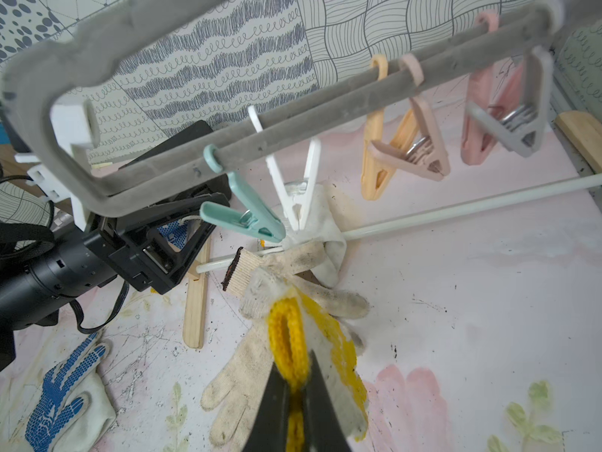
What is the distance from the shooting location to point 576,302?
0.923ft

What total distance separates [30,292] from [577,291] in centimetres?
52.0

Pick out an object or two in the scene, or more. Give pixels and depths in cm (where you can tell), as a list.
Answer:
- white rod (482, 203): 34.9 cm
- white glove (328, 235): 35.8 cm
- white peg (298, 196)
- grey hanger (285, 129)

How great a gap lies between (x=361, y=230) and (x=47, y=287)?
35.0 cm

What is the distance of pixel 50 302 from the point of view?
0.20 meters

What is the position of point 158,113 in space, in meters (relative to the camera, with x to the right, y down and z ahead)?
(-0.342, -0.250, 0.587)

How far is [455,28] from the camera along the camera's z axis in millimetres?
440

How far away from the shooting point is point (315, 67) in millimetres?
495

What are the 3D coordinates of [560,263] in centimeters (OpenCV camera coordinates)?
(29.3, 4.0, 29.9)

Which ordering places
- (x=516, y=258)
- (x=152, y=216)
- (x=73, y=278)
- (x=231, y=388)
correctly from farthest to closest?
1. (x=231, y=388)
2. (x=516, y=258)
3. (x=73, y=278)
4. (x=152, y=216)

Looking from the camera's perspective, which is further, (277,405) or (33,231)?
(33,231)

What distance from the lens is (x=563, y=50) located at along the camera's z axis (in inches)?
17.33

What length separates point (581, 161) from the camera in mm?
344

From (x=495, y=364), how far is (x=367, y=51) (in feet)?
1.60

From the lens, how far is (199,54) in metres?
0.47

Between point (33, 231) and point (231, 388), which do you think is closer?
point (33, 231)

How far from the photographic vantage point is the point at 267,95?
0.55 meters

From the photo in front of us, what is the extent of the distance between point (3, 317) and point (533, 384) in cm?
48.1
